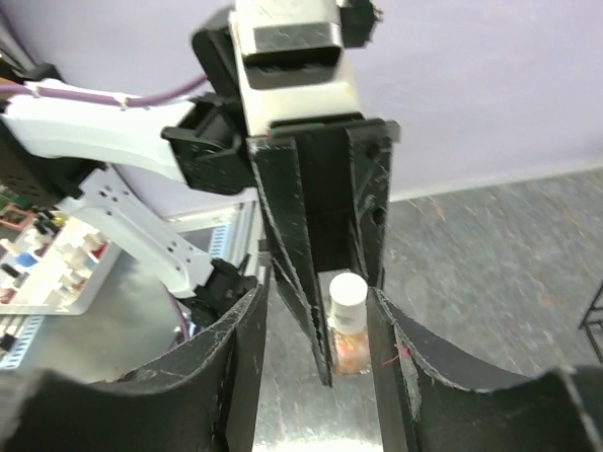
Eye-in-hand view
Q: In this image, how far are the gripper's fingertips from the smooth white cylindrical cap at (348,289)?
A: Roughly 2.0 centimetres.
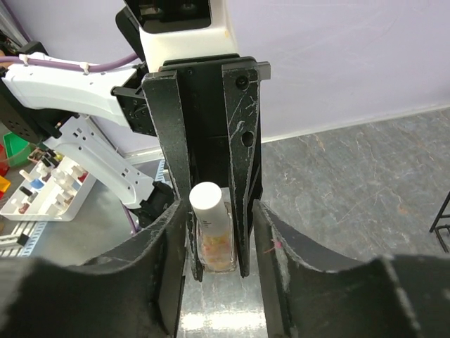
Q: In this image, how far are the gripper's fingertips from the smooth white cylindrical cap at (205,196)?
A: Roughly 2.1 centimetres.
